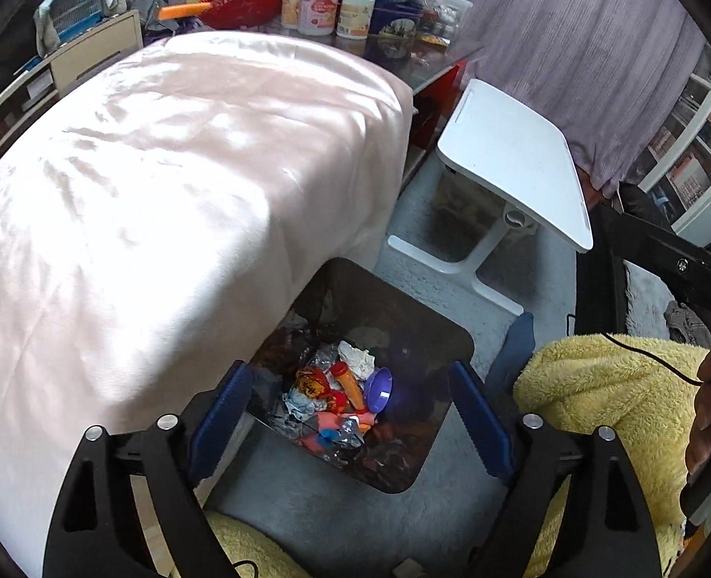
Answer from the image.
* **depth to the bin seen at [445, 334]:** 31.3 cm.
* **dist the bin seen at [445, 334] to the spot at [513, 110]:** 69.6 cm.
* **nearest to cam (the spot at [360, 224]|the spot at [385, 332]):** The spot at [360, 224].
